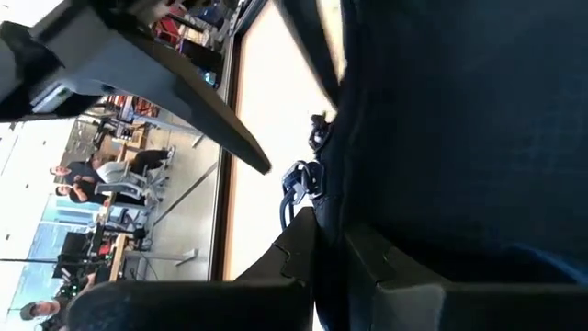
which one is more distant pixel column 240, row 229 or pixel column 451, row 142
Pixel column 240, row 229.
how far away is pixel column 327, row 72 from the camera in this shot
4.7 in.
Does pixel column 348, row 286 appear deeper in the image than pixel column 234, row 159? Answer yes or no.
No.
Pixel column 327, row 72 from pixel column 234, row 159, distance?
19.0 in.
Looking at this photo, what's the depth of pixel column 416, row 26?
5.1 in.
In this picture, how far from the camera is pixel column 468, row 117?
5.0 in.
